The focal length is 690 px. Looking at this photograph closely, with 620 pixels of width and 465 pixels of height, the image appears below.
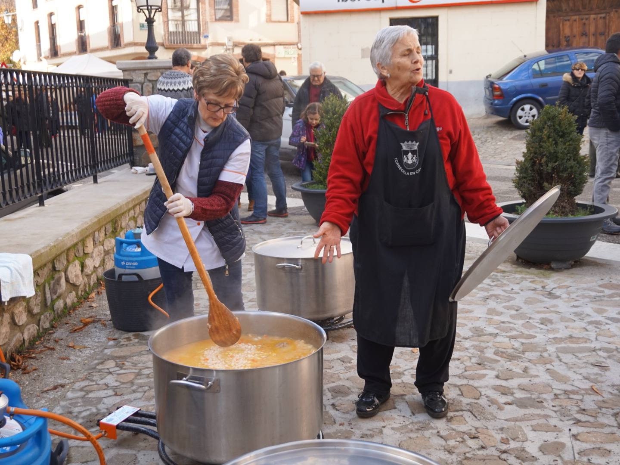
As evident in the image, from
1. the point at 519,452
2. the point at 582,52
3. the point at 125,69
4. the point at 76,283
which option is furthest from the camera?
the point at 582,52

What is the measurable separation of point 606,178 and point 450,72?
43.3 ft

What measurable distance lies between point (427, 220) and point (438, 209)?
8 centimetres

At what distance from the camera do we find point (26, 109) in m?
5.71

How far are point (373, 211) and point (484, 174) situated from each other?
0.56 m

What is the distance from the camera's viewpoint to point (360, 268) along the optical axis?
136 inches

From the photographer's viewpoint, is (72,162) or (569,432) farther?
(72,162)

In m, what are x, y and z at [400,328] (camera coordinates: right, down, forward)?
(0.44, 0.47, 3.38)

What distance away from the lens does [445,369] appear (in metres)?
3.64

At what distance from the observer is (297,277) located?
4.50 m

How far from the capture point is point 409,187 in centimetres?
324

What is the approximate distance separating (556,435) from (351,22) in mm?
18132

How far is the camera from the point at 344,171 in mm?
3311

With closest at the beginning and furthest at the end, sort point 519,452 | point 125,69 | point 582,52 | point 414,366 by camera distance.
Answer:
point 519,452 → point 414,366 → point 125,69 → point 582,52

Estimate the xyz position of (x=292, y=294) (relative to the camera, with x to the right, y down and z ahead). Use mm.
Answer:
(-118, 410, 4530)

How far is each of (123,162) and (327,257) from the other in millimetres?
6141

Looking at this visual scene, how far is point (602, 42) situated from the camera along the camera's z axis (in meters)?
19.5

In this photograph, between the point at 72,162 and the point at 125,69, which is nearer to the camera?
the point at 72,162

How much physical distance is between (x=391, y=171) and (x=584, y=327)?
8.08 feet

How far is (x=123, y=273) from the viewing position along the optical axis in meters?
4.92

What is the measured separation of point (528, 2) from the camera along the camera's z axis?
62.8ft

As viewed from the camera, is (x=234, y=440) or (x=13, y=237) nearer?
(x=234, y=440)

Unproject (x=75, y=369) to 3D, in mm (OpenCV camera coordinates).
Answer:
(-1482, 867, 4326)
